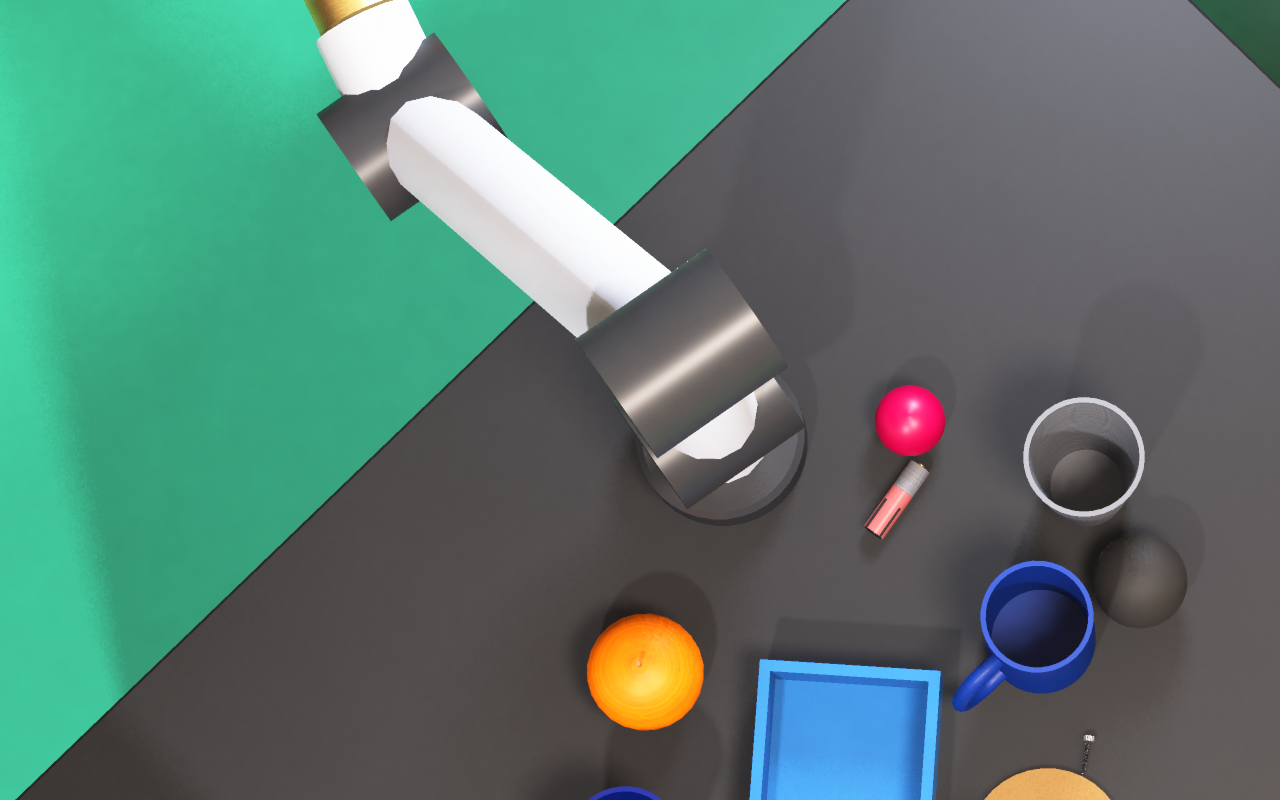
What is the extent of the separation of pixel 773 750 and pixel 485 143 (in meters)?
0.43

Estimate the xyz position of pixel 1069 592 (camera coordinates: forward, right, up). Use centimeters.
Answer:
(293.5, 25.7, -11.5)

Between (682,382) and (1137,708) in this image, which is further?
(1137,708)

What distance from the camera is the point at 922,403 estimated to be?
2.96 metres

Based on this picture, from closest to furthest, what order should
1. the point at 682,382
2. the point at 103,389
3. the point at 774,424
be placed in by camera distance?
the point at 682,382 → the point at 774,424 → the point at 103,389

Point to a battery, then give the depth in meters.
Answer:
[896,499], 2.976 meters

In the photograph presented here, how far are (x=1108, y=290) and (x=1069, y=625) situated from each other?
208mm

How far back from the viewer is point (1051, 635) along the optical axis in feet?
9.72

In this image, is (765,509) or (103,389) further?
(103,389)

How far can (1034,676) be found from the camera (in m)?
2.87

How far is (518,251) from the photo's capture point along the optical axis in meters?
2.72

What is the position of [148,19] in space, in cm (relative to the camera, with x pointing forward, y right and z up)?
(400.4, -40.1, 31.0)

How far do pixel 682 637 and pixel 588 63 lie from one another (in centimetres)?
110.3

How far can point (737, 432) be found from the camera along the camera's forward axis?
280.6 centimetres

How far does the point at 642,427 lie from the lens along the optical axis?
2585mm

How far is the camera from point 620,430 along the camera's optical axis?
3.02 metres

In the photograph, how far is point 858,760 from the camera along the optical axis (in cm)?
296.3

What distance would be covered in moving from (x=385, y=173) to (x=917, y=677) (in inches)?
17.15
